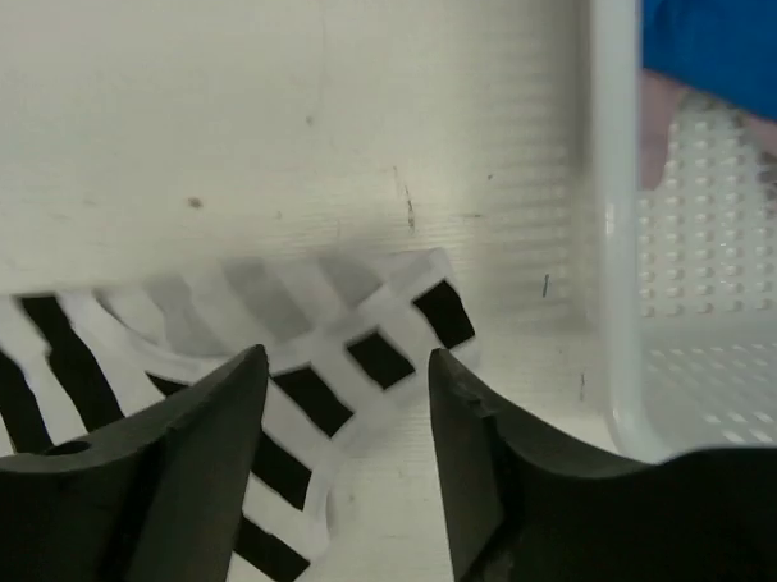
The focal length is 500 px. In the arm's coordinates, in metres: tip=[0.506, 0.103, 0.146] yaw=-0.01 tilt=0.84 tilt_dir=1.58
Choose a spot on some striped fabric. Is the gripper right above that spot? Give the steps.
Striped fabric: pixel (53, 365)
Where the gripper would land: (361, 325)
Error right in the image ≈ -0.173 m
Error up in the image ≈ -0.024 m
Image right, in the arm's axes = (cos(yaw), sin(yaw)) = (cos(-0.01), sin(-0.01)) = (1.000, -0.010)
Image up, in the arm's axes = (-sin(yaw), cos(yaw)) = (0.010, 1.000)
Move = error right × image right + error up × image up = -0.173 × (1.000, -0.010) + (-0.024) × (0.010, 1.000) = (-0.173, -0.022) m
New position = tip + move = (0.506, 0.103) + (-0.173, -0.022) = (0.333, 0.081) m
Length of the move = √((-0.173)² + (-0.022)²) = 0.174 m
Lined up (within 0.02 m)? 0.174 ≥ 0.02, so no
